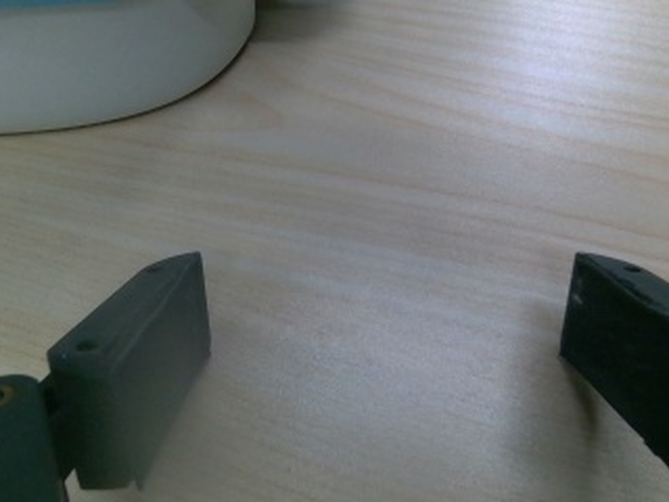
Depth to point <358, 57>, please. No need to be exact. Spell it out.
Fifteen centimetres
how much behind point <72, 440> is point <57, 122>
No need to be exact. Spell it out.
Seven centimetres
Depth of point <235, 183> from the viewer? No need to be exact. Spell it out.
Thirteen centimetres
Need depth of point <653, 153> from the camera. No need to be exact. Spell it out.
Thirteen centimetres
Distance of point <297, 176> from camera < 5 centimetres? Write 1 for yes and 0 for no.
0
